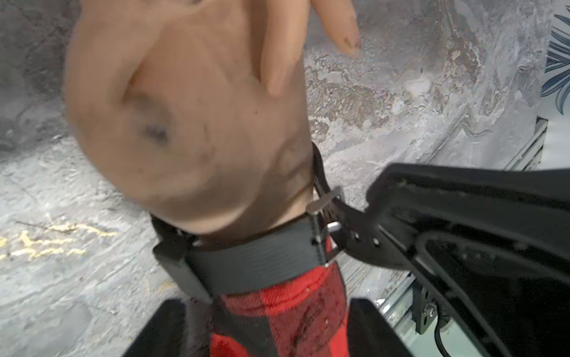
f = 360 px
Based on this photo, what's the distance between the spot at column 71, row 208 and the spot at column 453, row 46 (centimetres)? 30.1
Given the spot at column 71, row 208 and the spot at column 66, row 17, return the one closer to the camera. spot at column 66, row 17
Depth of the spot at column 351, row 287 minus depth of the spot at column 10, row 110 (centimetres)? 19.0
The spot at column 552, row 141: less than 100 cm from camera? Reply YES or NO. YES.
